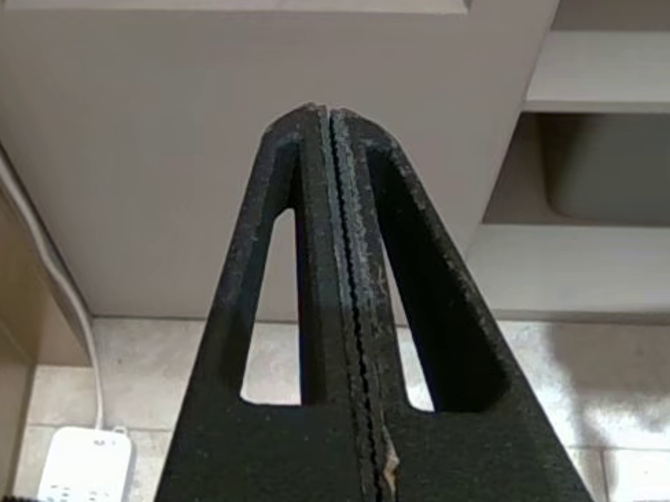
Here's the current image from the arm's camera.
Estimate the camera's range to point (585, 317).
About 109.1 centimeters.
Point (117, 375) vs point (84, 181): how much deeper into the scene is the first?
About 28.1 centimeters.
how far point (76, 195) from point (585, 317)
About 60.8 centimeters.
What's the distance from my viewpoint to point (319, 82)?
About 64.8 centimeters.
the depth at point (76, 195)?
About 80.6 centimeters.
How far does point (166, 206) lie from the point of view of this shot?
About 82.3 centimeters.
